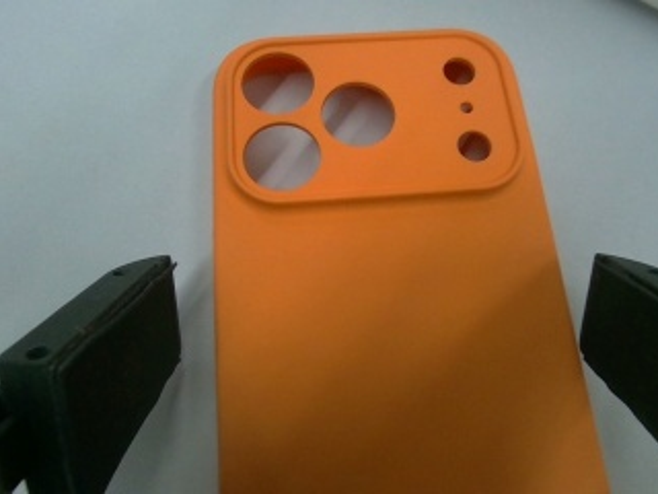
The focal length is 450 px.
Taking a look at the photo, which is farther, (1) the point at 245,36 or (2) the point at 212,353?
(1) the point at 245,36

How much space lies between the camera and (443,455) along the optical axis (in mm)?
87

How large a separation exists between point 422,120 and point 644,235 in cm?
6.3

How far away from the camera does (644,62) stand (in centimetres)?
12.3

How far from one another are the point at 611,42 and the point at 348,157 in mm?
88

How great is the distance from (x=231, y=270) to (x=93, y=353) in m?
0.037

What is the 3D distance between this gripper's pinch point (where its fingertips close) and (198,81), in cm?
7.0

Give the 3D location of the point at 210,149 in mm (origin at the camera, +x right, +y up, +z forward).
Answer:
(-30, 25, 115)

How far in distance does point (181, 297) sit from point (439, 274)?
59mm

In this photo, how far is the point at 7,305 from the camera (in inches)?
4.07

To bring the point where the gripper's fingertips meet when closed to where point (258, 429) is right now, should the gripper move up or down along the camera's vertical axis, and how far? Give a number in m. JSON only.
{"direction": "down", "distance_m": 0.028}

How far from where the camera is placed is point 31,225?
109 millimetres

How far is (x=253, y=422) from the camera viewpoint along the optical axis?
0.288 feet

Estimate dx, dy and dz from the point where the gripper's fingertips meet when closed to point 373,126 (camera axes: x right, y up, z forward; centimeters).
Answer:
(0.1, 3.9, 0.3)

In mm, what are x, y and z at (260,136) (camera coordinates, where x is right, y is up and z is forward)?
(-18, 28, 115)

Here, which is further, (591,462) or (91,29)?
(91,29)

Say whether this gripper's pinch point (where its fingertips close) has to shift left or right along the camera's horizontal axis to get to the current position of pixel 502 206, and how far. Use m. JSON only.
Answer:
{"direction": "right", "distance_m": 0.029}

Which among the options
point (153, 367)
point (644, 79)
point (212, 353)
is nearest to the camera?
point (153, 367)

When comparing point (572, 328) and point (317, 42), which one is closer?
point (572, 328)

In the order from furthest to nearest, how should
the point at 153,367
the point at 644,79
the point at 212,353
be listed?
the point at 644,79
the point at 212,353
the point at 153,367

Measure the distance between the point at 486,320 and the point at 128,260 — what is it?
8.3 cm

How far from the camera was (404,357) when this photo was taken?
92 mm

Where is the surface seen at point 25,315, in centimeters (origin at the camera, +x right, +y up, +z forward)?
(-7.0, -1.6, 10.3)

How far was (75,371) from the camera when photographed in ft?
0.191

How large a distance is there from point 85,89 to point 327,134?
6.9 cm

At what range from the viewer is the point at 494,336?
9.3 cm

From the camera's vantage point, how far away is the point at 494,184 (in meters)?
0.100
